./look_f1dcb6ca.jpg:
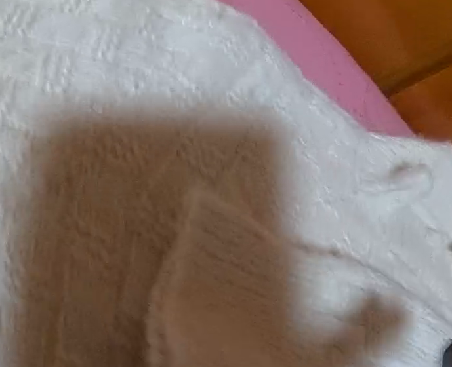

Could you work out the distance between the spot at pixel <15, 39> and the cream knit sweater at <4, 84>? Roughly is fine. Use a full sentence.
As the crow flies, the spot at pixel <15, 39> to the cream knit sweater at <4, 84> is 0.02 m.
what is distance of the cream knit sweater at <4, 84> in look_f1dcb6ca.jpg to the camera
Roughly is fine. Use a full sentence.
The distance between the camera and the cream knit sweater at <4, 84> in look_f1dcb6ca.jpg comes out to 0.11 m.
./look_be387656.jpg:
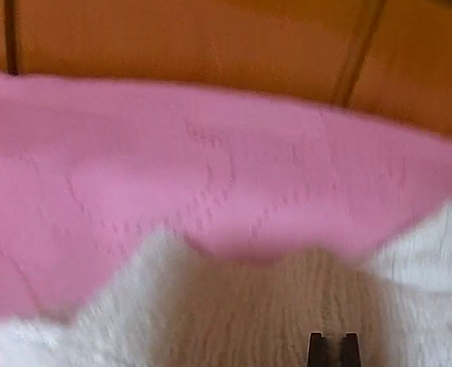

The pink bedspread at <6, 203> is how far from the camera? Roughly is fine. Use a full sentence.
The camera is separated from the pink bedspread at <6, 203> by 0.23 m.
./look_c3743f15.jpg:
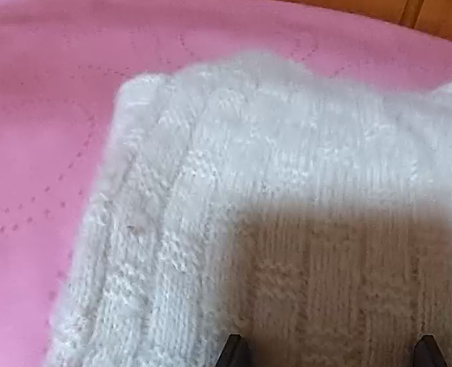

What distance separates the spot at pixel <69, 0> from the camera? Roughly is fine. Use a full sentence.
The spot at pixel <69, 0> has a depth from the camera of 0.44 m.
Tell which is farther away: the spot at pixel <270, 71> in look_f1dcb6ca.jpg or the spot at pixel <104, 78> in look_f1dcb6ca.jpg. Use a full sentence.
Comparing how far the spot at pixel <270, 71> in look_f1dcb6ca.jpg and the spot at pixel <104, 78> in look_f1dcb6ca.jpg are from the camera, the farther is the spot at pixel <270, 71> in look_f1dcb6ca.jpg.
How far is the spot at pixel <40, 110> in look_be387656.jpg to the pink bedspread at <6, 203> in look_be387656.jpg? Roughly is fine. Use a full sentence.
Between the spot at pixel <40, 110> in look_be387656.jpg and the pink bedspread at <6, 203> in look_be387656.jpg, the distance is 0.12 m.
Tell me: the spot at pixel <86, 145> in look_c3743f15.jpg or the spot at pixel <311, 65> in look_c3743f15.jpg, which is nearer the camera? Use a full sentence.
Between the spot at pixel <86, 145> in look_c3743f15.jpg and the spot at pixel <311, 65> in look_c3743f15.jpg, the one that comes first in depth is the spot at pixel <86, 145> in look_c3743f15.jpg.
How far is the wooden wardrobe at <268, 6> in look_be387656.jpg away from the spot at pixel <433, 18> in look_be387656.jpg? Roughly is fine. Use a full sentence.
The 3D distance between the wooden wardrobe at <268, 6> in look_be387656.jpg and the spot at pixel <433, 18> in look_be387656.jpg comes to 0.17 m.
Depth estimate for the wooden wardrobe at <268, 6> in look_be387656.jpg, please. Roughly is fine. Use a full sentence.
The camera is separated from the wooden wardrobe at <268, 6> in look_be387656.jpg by 0.38 m.
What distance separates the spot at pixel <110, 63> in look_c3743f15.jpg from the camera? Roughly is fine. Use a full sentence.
Measured from the camera, the spot at pixel <110, 63> in look_c3743f15.jpg is 0.31 m away.
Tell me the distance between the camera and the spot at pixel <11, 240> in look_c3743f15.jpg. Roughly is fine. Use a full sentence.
The camera is separated from the spot at pixel <11, 240> in look_c3743f15.jpg by 0.18 m.
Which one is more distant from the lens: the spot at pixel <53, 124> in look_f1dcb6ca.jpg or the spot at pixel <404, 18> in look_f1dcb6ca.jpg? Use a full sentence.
From the camera's viewpoint, the farther of the spot at pixel <53, 124> in look_f1dcb6ca.jpg and the spot at pixel <404, 18> in look_f1dcb6ca.jpg is the spot at pixel <404, 18> in look_f1dcb6ca.jpg.
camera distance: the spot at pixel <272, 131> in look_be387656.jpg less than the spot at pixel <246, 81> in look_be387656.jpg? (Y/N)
Y
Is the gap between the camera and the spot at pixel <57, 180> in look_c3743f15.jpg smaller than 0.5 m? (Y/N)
Y
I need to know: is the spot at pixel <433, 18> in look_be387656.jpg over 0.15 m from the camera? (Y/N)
Y
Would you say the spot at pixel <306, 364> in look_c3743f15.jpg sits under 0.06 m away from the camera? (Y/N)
N
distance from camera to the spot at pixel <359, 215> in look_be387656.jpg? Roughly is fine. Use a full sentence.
The distance between the lens and the spot at pixel <359, 215> in look_be387656.jpg is 0.26 m.
